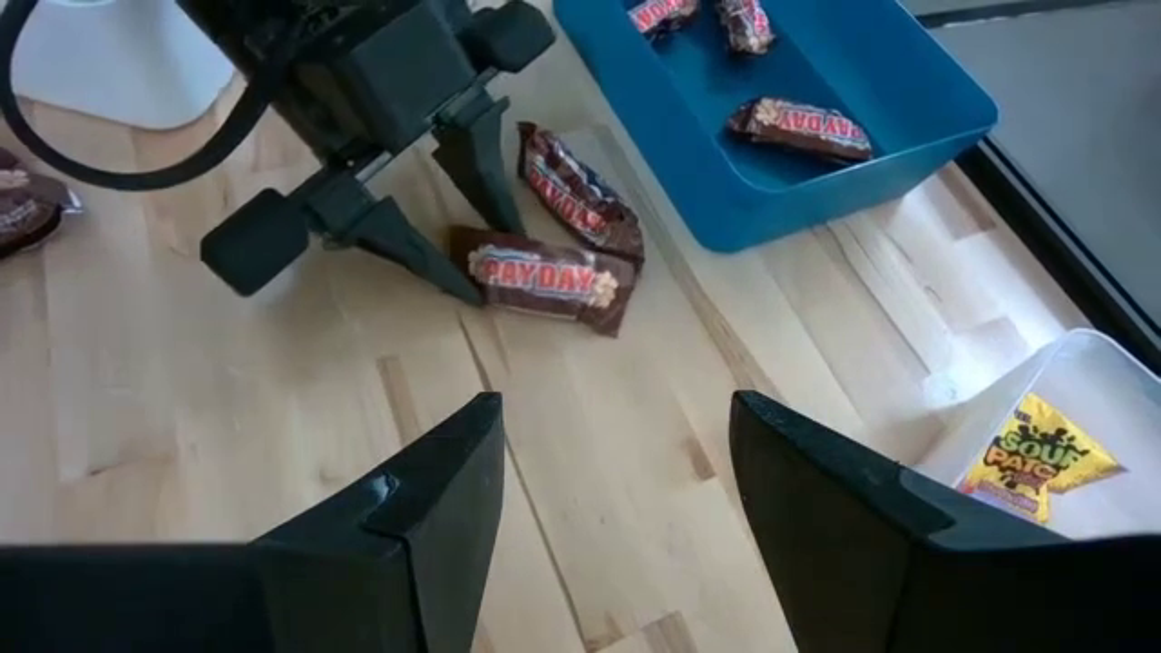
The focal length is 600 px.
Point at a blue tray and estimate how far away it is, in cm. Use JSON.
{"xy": [857, 62], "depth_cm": 41.1}
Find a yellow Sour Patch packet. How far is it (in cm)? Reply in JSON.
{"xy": [1042, 456], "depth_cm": 28.0}
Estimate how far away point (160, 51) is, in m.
0.287
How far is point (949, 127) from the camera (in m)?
0.363
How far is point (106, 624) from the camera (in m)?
0.036
